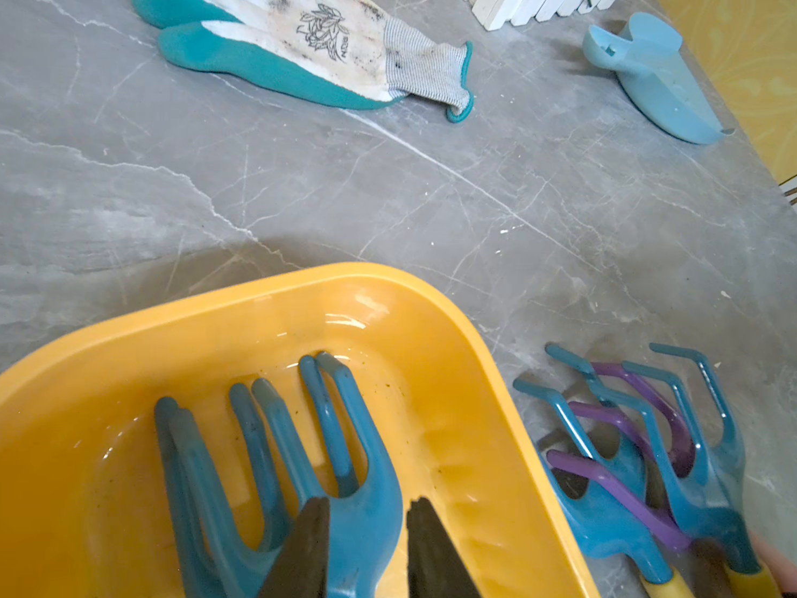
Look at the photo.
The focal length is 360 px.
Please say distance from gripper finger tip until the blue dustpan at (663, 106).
The blue dustpan at (663, 106) is 434 millimetres away.
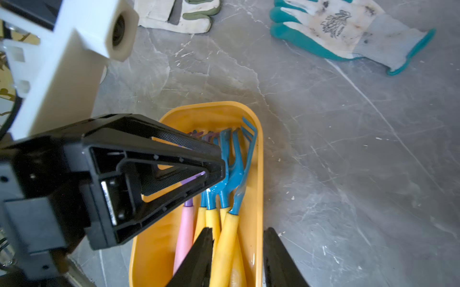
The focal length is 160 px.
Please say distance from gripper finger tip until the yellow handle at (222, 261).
The yellow handle at (222, 261) is 119 millimetres away.
